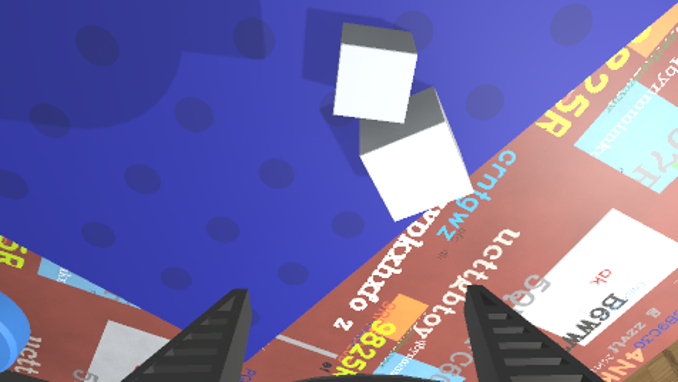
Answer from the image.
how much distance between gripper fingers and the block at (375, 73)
12.3 cm.
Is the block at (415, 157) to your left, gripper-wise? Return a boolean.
false
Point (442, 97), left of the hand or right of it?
I'm going with right.
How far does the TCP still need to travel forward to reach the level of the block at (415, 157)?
11.0 cm in the pointing direction.
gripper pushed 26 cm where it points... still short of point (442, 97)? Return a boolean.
false
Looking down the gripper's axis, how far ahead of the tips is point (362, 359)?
Looks like 15.9 cm.
